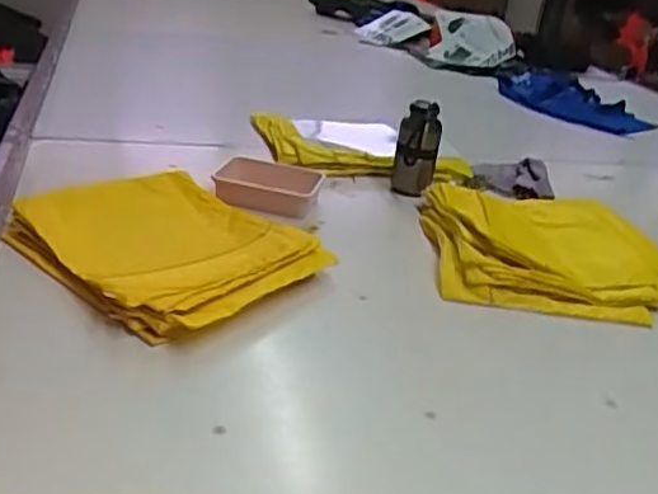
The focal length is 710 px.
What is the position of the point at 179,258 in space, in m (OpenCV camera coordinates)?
(-0.198, 0.015, 0.940)

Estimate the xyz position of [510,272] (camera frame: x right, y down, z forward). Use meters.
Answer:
(0.257, 0.036, 1.011)

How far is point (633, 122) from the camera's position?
2.335m

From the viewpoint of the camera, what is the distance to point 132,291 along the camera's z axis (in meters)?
0.790

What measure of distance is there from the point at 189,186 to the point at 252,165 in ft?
0.620

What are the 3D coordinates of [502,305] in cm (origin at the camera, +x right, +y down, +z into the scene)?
(24.1, 8.1, 98.8)

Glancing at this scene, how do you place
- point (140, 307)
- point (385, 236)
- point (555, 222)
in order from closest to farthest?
point (140, 307) < point (385, 236) < point (555, 222)

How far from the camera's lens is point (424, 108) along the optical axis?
131.2cm

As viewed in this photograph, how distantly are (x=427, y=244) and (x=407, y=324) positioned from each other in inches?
9.17

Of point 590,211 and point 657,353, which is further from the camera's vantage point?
point 590,211

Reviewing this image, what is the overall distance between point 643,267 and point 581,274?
9.4 cm

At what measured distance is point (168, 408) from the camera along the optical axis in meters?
0.715

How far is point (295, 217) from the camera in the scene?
115.4cm

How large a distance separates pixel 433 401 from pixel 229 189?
21.26 inches

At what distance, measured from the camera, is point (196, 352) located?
78.5 cm

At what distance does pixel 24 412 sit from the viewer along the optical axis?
0.746 m

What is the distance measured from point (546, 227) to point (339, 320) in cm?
52.3

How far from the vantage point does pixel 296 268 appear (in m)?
0.939

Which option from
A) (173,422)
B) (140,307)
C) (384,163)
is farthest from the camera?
(384,163)

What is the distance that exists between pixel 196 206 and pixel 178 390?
1.358 ft

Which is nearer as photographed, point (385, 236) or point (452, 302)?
point (452, 302)

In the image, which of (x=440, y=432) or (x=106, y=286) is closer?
(x=440, y=432)

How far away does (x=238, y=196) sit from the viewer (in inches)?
45.20
